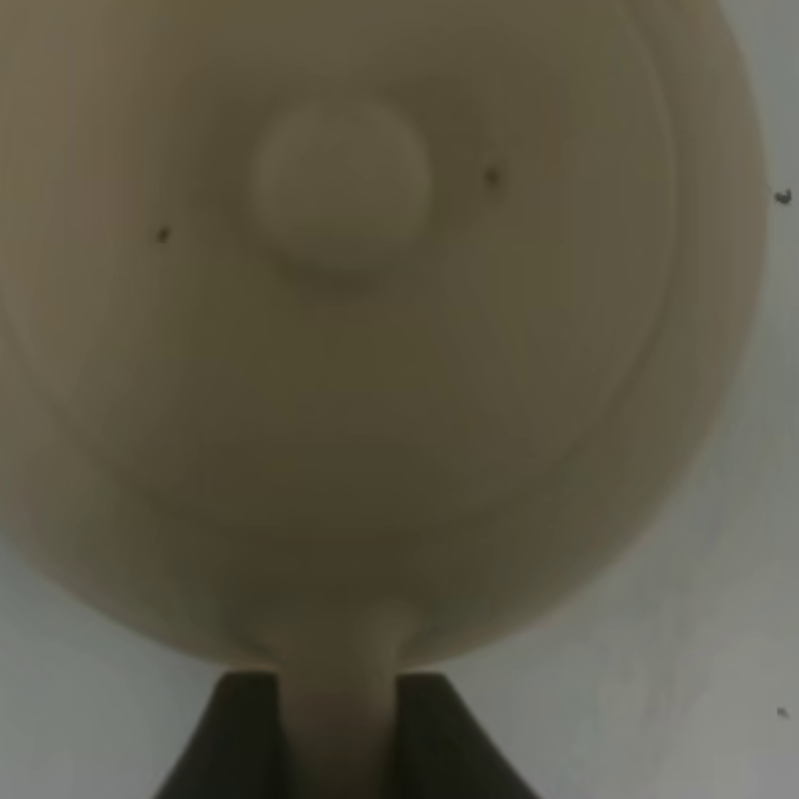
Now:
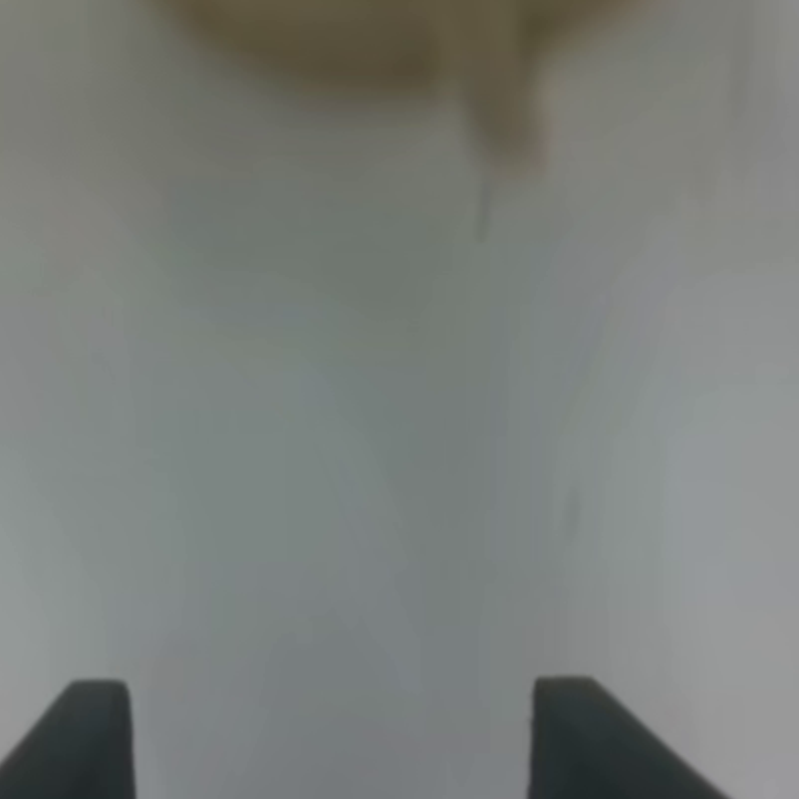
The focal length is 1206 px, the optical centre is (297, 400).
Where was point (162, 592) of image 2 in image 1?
out of view
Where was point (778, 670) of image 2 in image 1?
out of view
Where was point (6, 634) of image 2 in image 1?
out of view
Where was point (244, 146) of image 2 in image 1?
[0, 645]
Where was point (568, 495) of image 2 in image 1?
out of view
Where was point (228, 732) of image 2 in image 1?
out of view
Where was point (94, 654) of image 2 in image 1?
out of view
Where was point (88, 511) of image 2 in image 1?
out of view
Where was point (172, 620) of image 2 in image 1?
out of view
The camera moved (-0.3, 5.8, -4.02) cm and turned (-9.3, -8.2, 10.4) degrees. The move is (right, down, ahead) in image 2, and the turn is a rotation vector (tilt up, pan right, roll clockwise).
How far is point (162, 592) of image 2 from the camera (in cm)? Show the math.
Same point in image 1: out of view, so can't triangulate
Depth by eye: about 25.7 cm
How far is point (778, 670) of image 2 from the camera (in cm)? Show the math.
Same point in image 1: out of view, so can't triangulate
Depth by eye: about 23.1 cm
